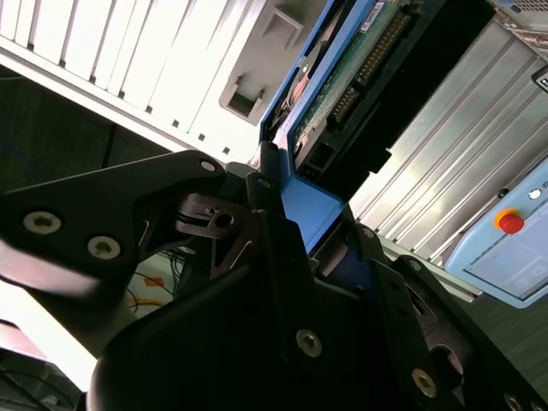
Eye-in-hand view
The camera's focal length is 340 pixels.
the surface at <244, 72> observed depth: 16.9in
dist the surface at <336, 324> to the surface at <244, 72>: 15.8in
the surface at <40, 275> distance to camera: 2.5in
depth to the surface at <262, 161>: 5.6in
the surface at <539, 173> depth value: 18.0in
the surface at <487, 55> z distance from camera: 16.6in
